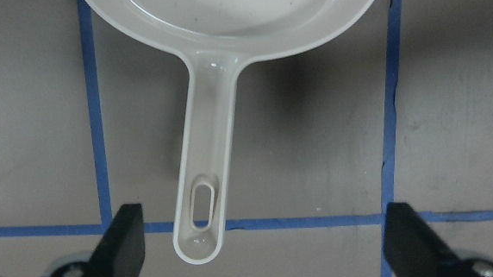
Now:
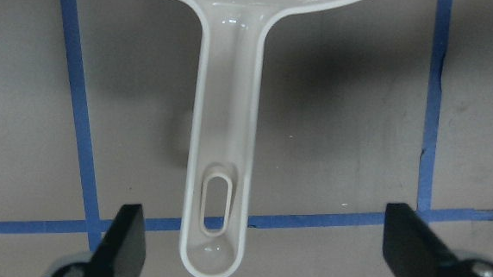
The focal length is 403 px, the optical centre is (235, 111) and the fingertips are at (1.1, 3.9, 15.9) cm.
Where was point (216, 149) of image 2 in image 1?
[202, 163]
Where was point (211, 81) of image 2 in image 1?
[197, 111]
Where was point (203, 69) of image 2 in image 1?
[190, 103]
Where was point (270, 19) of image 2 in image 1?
[242, 63]
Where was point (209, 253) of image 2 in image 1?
[197, 244]
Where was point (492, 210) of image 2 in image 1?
[448, 212]
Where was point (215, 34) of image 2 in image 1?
[199, 76]
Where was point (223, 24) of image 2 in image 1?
[206, 67]
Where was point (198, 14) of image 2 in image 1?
[185, 61]
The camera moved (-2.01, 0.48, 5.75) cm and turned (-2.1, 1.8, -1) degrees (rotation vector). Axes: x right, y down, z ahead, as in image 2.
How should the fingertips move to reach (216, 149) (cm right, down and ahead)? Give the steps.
Match in image 1: (202, 163)
Lens distortion: small
Corrected for the turn = (202, 163) rotated by (2.1, -1.8, 1) degrees = (189, 147)
Parallax in x = 189 − 216 = -27 px
Pixels from centre = 189 − 235 = -46 px
Depth = (focal length × move right − pixels from centre × move ahead) ÷ parallax = (403 × (-2.01) − (-46) × 5.75) ÷ (-27) = (-810.03 − (-264.5)) ÷ (-27) = -545.53 ÷ (-27) = 20.2 cm
Right of the camera = (x − centre x) × depth ÷ focal length = (216 − 235) × 20.2 ÷ 403 = -1.0 cm
Down from the camera = (y − centre y) × depth ÷ focal length = (149 − 111) × 20.2 ÷ 403 = 1.9 cm
From the fingertips = (right, down, depth) − fingertips = (-1.0, 1.9, 20.2) − (1.1, 3.9, 15.9) = (-2.1, -2.0, 4.3) cm
Is that point where the fingertips would close? no
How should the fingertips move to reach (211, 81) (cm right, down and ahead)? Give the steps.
Match in image 1: (197, 111)
Lens distortion: small
Corrected for the turn = (197, 111) rotated by (2.1, -1.8, 1) degrees = (184, 95)
Parallax in x = 184 − 211 = -27 px
Pixels from centre = 184 − 235 = -51 px
Depth = (focal length × move right − pixels from centre × move ahead) ÷ parallax = (403 × (-2.01) − (-51) × 5.75) ÷ (-27) = (-810.03 − (-293.25)) ÷ (-27) = -516.78 ÷ (-27) = 19.1 cm
Right of the camera = (x − centre x) × depth ÷ focal length = (211 − 235) × 19.1 ÷ 403 = -1.1 cm
Down from the camera = (y − centre y) × depth ÷ focal length = (81 − 111) × 19.1 ÷ 403 = -1.4 cm
From the fingertips = (right, down, depth) − fingertips = (-1.1, -1.4, 19.1) − (1.1, 3.9, 15.9) = (-2.2, -5.3, 3.2) cm
Is that point where the fingertips would close? no
